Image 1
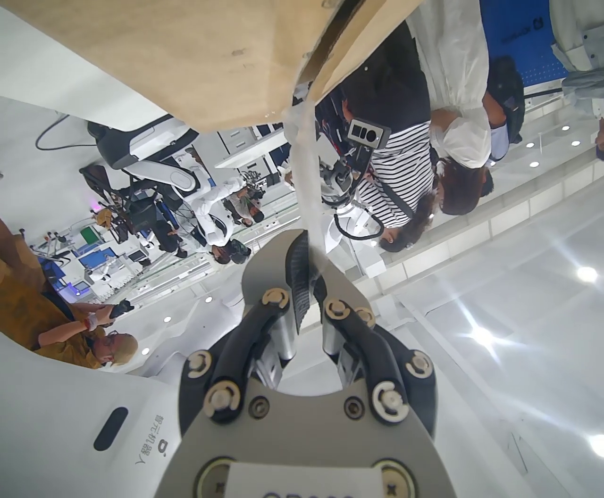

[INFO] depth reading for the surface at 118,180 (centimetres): 227.5
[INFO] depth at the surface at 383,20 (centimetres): 15.3
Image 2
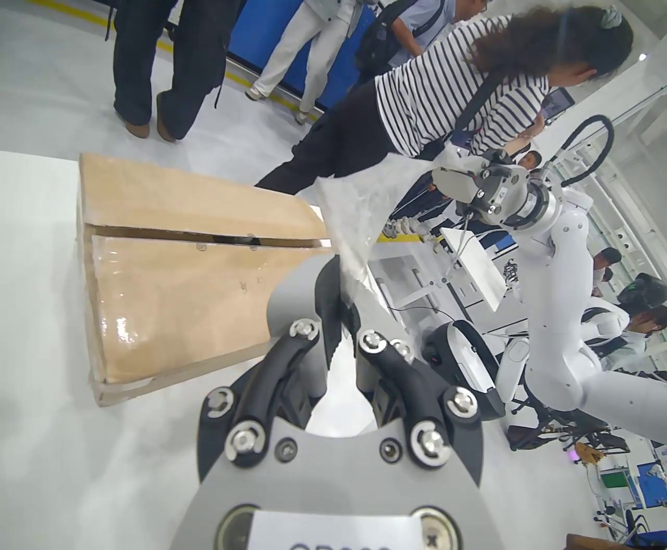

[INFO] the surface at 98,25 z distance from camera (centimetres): 134.0
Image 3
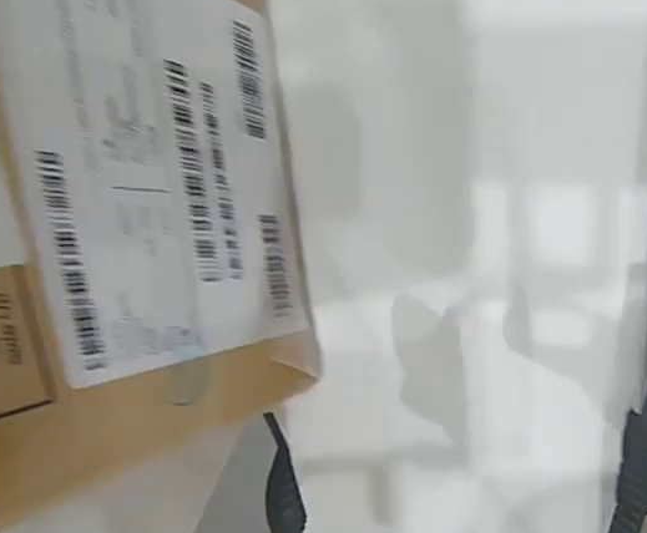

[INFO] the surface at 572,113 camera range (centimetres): 17.8
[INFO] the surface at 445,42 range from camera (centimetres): 19.7
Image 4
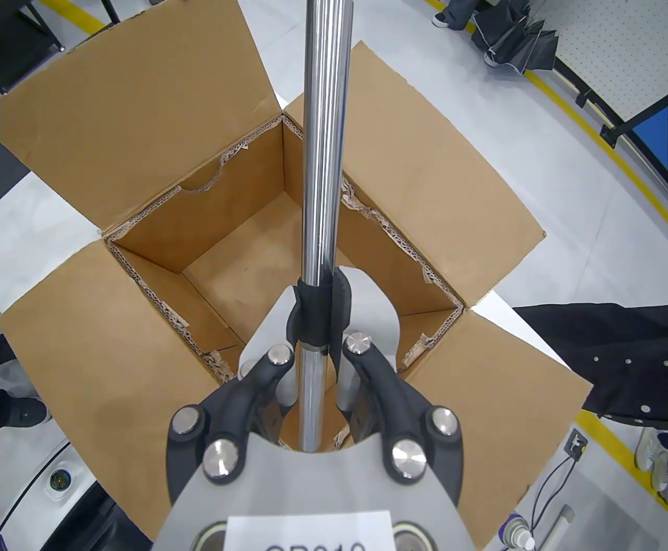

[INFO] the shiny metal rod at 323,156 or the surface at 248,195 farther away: surface at 248,195
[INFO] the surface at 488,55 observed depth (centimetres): 149.0
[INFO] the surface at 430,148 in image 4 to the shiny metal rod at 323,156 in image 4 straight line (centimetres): 24.2
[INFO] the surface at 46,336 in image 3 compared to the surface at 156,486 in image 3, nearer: surface at 46,336 in image 3
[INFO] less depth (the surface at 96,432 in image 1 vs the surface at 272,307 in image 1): surface at 272,307 in image 1
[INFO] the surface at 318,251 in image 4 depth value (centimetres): 10.8
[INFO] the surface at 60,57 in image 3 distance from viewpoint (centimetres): 15.6
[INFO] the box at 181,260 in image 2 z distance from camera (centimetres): 24.0
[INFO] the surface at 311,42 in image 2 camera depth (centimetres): 183.1
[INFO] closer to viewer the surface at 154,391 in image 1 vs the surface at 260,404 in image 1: surface at 260,404 in image 1
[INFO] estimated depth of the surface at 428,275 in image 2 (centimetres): 266.6
